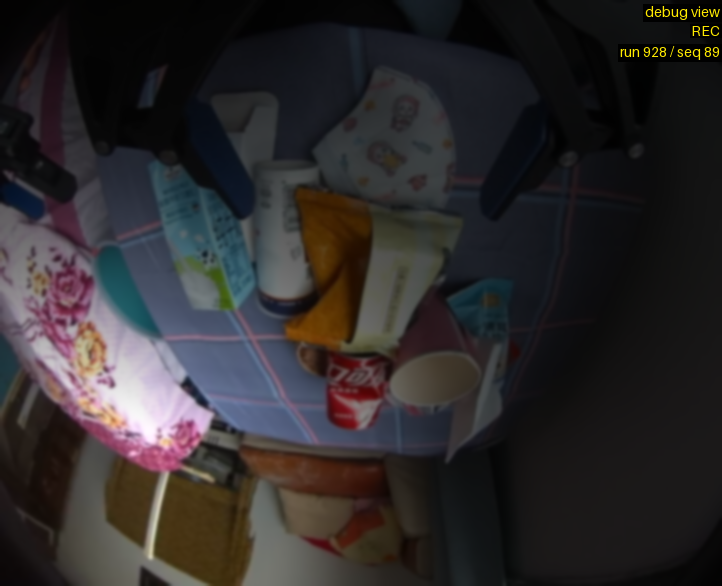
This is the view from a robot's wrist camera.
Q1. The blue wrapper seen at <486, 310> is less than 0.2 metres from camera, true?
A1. nope

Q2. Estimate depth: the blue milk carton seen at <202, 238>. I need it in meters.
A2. 0.159

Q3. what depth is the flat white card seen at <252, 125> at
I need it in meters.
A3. 0.150

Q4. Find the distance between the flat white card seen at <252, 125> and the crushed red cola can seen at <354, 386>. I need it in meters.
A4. 0.240

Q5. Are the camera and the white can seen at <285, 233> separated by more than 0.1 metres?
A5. yep

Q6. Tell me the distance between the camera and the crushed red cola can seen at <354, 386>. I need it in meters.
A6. 0.258

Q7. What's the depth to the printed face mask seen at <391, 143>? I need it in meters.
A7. 0.166

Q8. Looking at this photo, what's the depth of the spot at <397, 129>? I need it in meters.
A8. 0.160

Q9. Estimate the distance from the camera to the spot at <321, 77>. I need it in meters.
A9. 0.145

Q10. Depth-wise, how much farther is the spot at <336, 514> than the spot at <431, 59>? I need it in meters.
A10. 0.963

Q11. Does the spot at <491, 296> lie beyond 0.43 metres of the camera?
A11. nope

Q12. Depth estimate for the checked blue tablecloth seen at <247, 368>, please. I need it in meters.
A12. 0.350

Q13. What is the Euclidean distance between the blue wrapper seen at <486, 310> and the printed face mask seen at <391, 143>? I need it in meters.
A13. 0.167

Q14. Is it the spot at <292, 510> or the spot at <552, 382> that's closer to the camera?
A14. spot at <552, 382>

